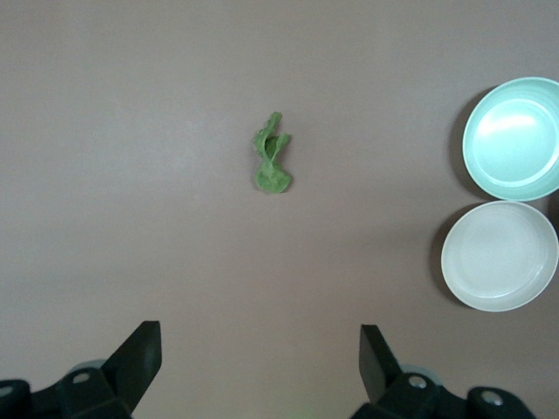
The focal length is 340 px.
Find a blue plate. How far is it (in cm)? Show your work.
Location: (511, 133)
Opposite edges: (510, 81), (510, 199)
Apparent span = 199 − 81 = 118 px
Physical span ≈ 19.1 cm
Distance from the camera = focal length × physical span ÷ apparent span = 340 × 19.1 ÷ 118 = 55.0 cm
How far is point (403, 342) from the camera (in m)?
0.637
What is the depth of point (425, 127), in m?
0.575
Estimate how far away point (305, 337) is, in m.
0.643
